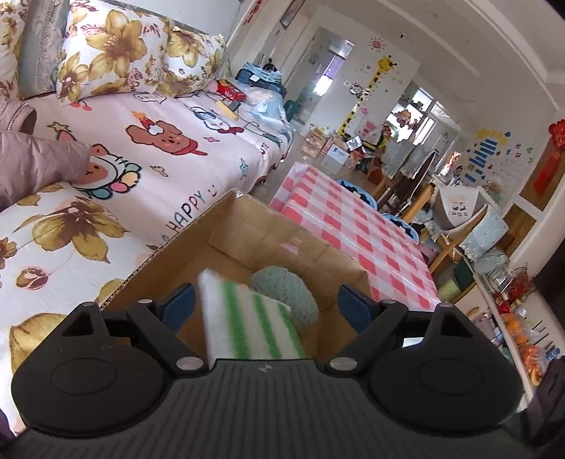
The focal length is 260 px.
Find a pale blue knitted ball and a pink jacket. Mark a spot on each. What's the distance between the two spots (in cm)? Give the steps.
Pale blue knitted ball: at (275, 282), depth ~ 27.8 cm
Pink jacket: at (48, 163), depth ~ 29.4 cm
Offset across the image ~ 38.6 cm
Depth offset = 29.4 - 27.8 = 1.6 cm
Distance = sqrt(offset across the image**2 + depth offset**2) = sqrt(38.6**2 + 1.6**2) = 38.6 cm
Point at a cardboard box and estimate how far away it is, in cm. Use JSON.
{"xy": [240, 236], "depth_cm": 34.5}
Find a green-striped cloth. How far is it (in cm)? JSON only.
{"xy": [246, 324], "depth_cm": 17.0}
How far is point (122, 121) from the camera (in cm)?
68.2
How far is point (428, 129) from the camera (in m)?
4.369
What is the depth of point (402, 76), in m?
3.319
